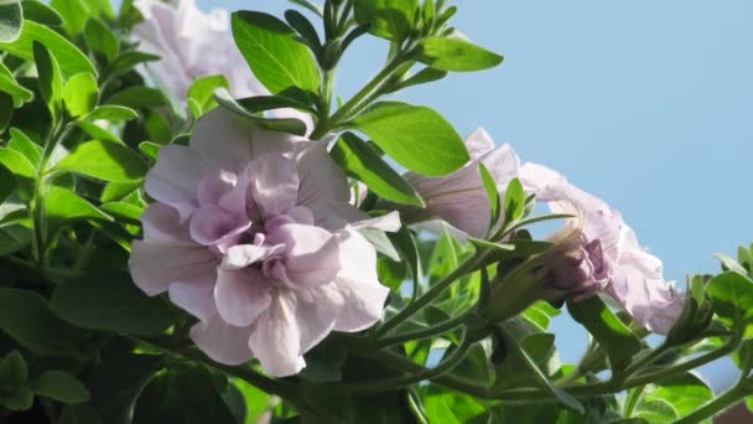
How wide must the gripper open to fit around the flower trumpet shape located at (256,243)? Give it in centimeters. 6.2 cm
Say the depth of the flower trumpet shape located at (256,243). Give it in centimeters. 41.4 cm
Before the grasp: does the green leaf located at (110,305) fit within a 2.9 cm grip aperture? Yes
What's the as-the-crow-flies distance from the flower trumpet shape located at (256,243) to the flower petal located at (166,264)? Give it in centimeters. 2.3 cm
